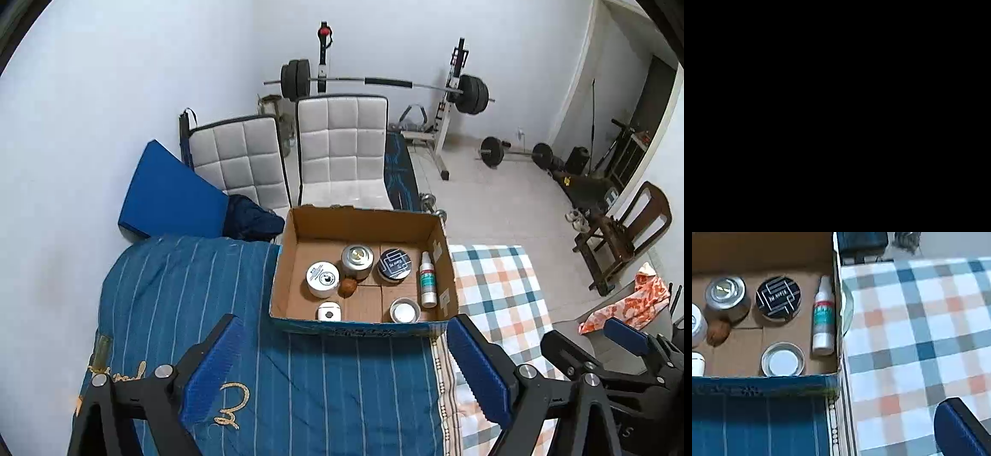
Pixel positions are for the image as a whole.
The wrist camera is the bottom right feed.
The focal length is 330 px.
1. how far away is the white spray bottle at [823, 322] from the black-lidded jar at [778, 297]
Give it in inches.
Close to 3.2 inches.
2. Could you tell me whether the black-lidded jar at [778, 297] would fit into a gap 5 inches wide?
yep
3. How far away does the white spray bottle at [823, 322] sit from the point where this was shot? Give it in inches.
Maybe 18.9 inches.
